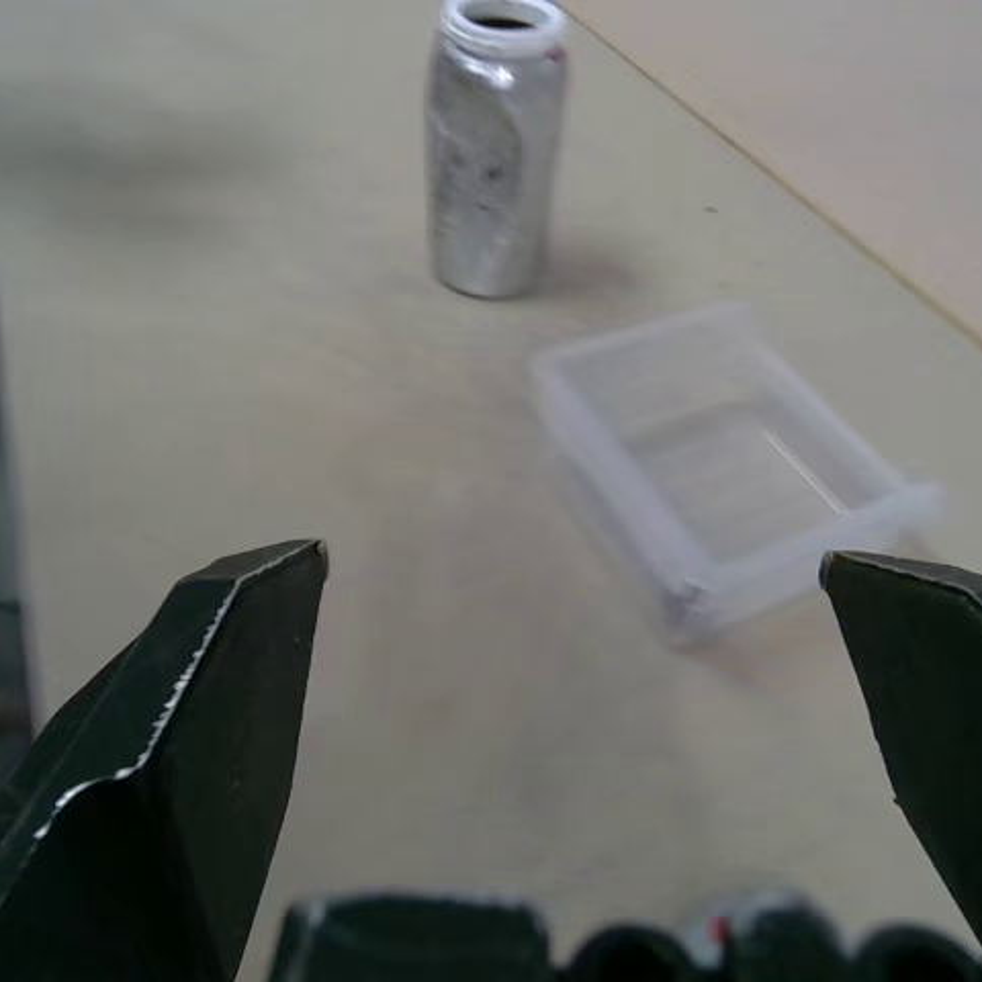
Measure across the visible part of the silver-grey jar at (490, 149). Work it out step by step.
True size ≈ 5.0 cm
Edge pixels: (428, 149), (557, 149)
Apparent size = 557 - 428 = 129 px
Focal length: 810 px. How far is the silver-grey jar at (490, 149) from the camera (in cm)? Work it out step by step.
Depth = focal length * true size / apparent size = 810 * 5.0 / 129 = 31.4 cm
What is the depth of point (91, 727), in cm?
6.0
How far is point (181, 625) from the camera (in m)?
0.069
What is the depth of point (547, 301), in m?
0.352
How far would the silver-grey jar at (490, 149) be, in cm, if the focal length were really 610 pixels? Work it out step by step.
Depth = focal length * true size / apparent size = 610 * 5.0 / 129 = 23.6 cm
